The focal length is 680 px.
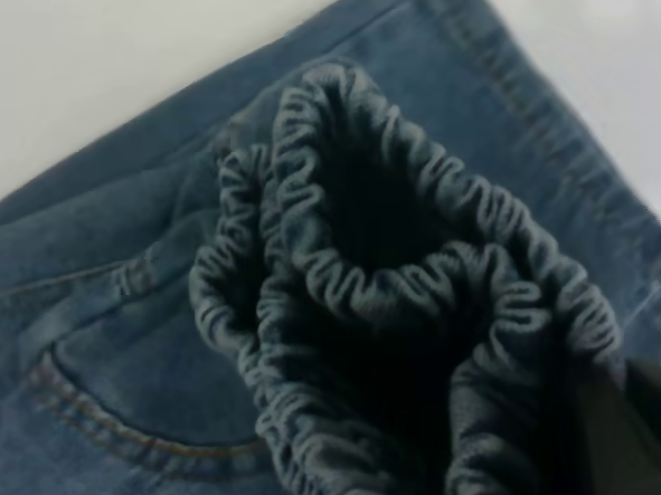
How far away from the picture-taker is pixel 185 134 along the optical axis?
27.9cm

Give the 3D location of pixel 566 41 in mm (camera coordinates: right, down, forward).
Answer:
(104, -91, 302)

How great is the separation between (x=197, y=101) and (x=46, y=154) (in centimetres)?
6.3

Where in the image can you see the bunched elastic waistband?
(405, 310)

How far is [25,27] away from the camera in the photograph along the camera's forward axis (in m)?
0.284

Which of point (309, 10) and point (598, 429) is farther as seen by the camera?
point (309, 10)

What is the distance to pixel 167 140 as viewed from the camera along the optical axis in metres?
0.278

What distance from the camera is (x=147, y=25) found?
0.288 meters

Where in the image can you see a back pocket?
(126, 388)

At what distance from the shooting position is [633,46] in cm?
30.5

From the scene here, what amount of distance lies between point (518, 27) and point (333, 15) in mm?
81

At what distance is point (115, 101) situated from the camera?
282 millimetres

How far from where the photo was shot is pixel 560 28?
303mm

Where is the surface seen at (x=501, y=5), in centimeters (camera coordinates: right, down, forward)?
(7.5, -10.7, 30.2)

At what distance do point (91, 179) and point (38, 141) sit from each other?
2.6 cm

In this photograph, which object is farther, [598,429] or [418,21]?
[418,21]

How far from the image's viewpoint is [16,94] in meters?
0.279

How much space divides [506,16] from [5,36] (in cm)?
21.0
